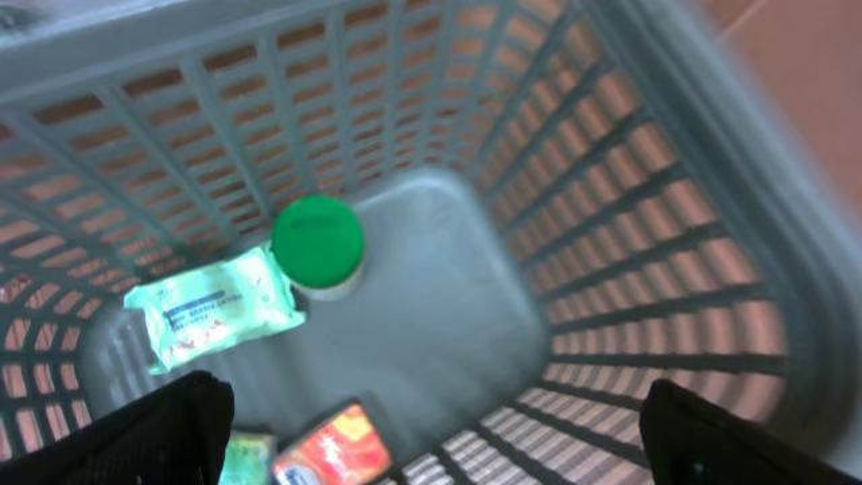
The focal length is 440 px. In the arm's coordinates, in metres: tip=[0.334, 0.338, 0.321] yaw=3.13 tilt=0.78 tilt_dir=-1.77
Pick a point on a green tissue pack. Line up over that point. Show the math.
Green tissue pack: pixel (220, 305)
Going straight down, the gripper lands at: (366, 385)
Error right in the picture ≈ -0.120 m
Error up in the picture ≈ 0.060 m
Picture right, in the arm's axes = (cos(yaw), sin(yaw)) = (cos(3.13), sin(3.13)) = (-1.000, 0.012)
Picture up, in the arm's axes = (-sin(yaw), cos(yaw)) = (-0.012, -1.000)
Move = error right * picture right + error up * picture up = -0.120 * (-1.000, 0.012) + 0.060 * (-0.012, -1.000) = (0.119, -0.061) m
Goal = tip + move = (0.334, 0.338) + (0.119, -0.061) = (0.453, 0.277) m
Length of the move = sqrt(0.119^2 + (-0.061)^2) = 0.134 m
Already lined up (within 0.02 m)? 0.134 >= 0.02, so no
